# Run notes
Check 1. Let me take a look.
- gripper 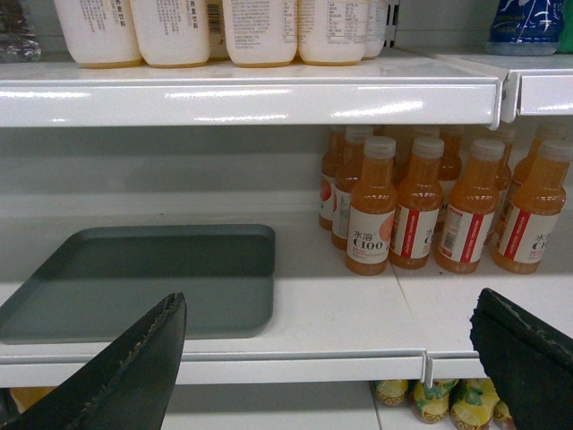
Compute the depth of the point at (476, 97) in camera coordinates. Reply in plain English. 269 millimeters.
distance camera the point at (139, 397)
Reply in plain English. Looks like 76 millimeters.
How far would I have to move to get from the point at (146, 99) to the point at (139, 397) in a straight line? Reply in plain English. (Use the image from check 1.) Roughly 243 millimeters.
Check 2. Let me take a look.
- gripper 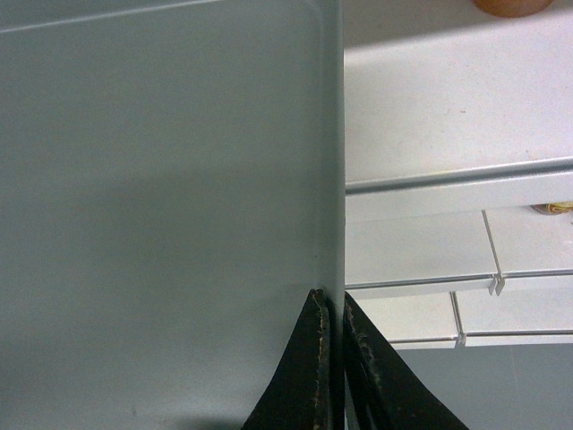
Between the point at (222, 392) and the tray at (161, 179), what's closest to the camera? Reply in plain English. The closer one is the point at (222, 392).
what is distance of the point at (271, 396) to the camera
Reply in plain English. It's about 64 millimeters away.
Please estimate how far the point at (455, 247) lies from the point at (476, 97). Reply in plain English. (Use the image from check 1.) About 303 millimeters apart.
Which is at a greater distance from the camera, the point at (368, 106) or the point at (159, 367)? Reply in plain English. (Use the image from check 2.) The more distant is the point at (368, 106).
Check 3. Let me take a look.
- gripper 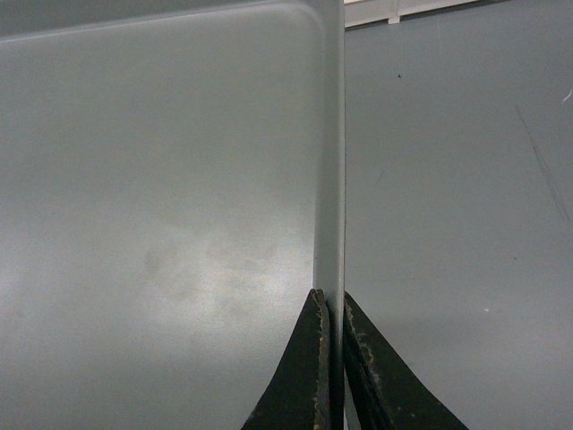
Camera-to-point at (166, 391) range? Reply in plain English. The camera is 108 millimeters from the point at (166, 391).
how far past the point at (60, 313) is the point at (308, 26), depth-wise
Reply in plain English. The point at (308, 26) is farther by 32 millimeters.
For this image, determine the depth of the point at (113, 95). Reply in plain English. About 152 millimeters.
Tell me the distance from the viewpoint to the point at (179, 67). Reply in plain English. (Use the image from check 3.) About 152 millimeters from the camera.
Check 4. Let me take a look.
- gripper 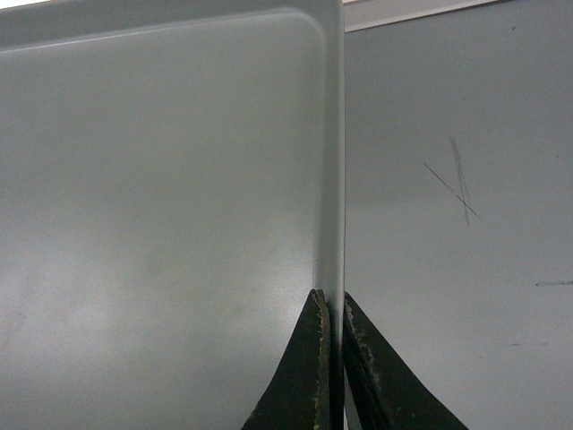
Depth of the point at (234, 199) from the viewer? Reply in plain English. 124 millimeters from the camera.
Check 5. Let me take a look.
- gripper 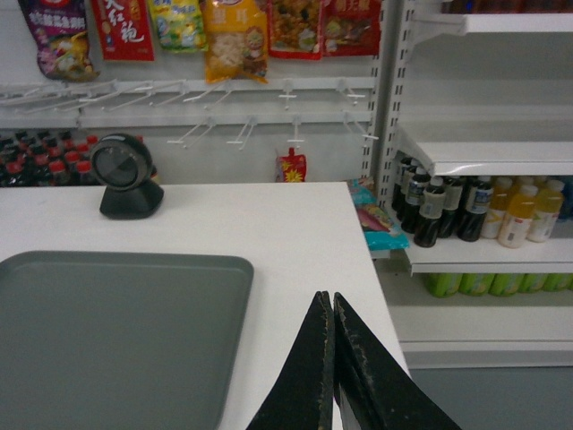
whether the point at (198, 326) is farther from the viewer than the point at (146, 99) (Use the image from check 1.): yep
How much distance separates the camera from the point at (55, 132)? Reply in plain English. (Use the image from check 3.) That's 150 millimeters.
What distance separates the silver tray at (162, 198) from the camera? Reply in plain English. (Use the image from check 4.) Maybe 129 millimeters.
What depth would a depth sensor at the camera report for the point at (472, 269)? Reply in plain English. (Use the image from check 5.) Close to 987 millimeters.
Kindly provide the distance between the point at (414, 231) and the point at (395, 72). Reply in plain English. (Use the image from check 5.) That's roughly 466 millimeters.
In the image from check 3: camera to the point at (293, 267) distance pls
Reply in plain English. 110 millimeters or so.
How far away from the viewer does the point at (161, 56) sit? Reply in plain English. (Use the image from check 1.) 316 millimeters.
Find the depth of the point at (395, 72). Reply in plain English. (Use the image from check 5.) The depth is 1027 millimeters.
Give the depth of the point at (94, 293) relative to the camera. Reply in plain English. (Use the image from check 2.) Approximately 119 millimeters.
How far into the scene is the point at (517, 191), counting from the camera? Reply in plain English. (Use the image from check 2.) The depth is 238 millimeters.
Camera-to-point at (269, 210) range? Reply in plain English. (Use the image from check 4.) Looks like 120 millimeters.
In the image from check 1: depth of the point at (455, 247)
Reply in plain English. Looks like 524 millimeters.
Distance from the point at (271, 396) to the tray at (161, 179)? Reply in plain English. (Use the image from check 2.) Roughly 92 millimeters in a straight line.
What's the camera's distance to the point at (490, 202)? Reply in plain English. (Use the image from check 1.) It's roughly 490 millimeters from the lens.
